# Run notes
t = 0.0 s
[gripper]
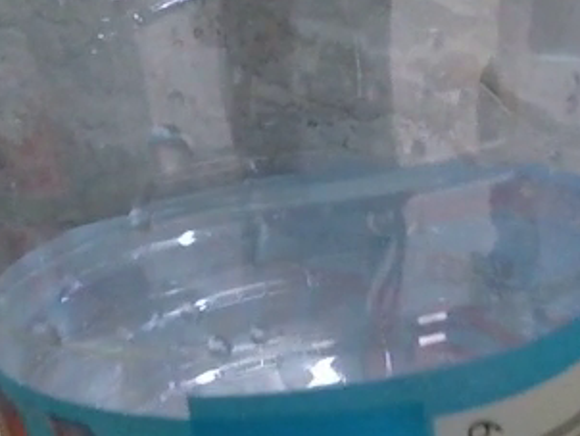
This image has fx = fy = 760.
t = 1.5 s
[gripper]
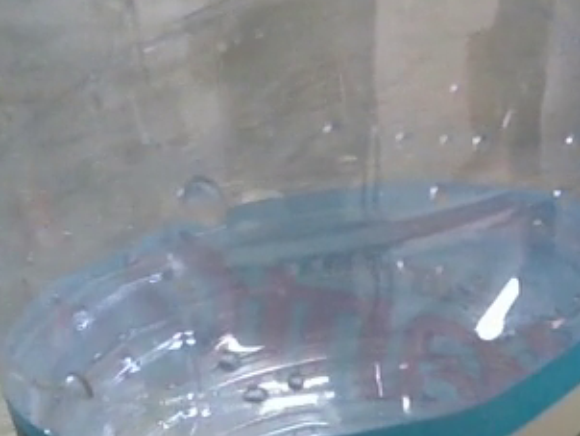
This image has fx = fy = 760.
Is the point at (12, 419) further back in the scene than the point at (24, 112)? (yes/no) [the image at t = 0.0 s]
no
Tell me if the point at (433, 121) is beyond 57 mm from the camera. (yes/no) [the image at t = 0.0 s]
yes
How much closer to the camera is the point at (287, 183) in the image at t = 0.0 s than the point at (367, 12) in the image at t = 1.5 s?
107 mm
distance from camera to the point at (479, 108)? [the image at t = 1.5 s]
around 245 mm
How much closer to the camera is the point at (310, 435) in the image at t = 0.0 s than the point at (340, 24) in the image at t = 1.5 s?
169 mm
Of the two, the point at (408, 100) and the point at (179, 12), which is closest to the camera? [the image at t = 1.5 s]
the point at (179, 12)
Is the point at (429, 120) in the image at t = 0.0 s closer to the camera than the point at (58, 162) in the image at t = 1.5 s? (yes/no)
yes
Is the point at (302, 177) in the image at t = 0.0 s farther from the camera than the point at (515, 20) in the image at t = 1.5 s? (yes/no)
no
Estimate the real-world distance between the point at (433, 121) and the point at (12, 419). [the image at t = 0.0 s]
around 84 mm
